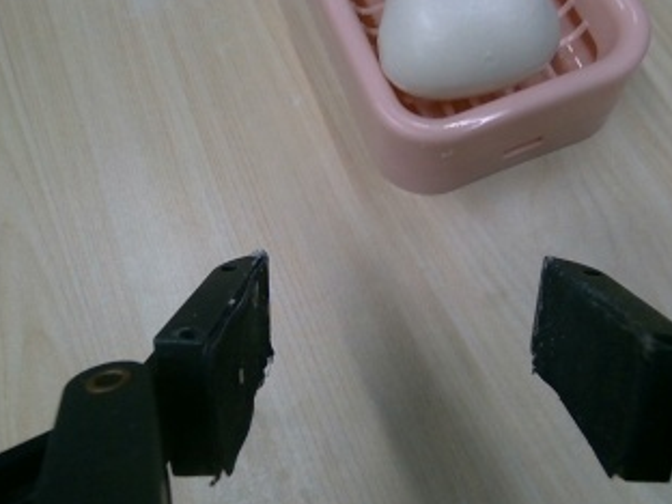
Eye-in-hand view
**Question:** Looking at this photo, would you say the point at x=104, y=82 is nearer to the camera than the point at x=582, y=222?
**Answer:** no

**Question:** Estimate the true distance between the point at x=410, y=98 and the point at x=634, y=330. Measure in m.
**Answer:** 0.094

**Question:** How far away does the point at x=283, y=156 sit from the point where this was shot? Measure in m.
**Answer:** 0.171

**Question:** Length of the straight line joining the point at x=26, y=397 and the point at x=582, y=222? Measure in m.
**Answer:** 0.193

**Question:** The point at x=634, y=330: more than 0.04 metres from the lens or not?
**Answer:** yes

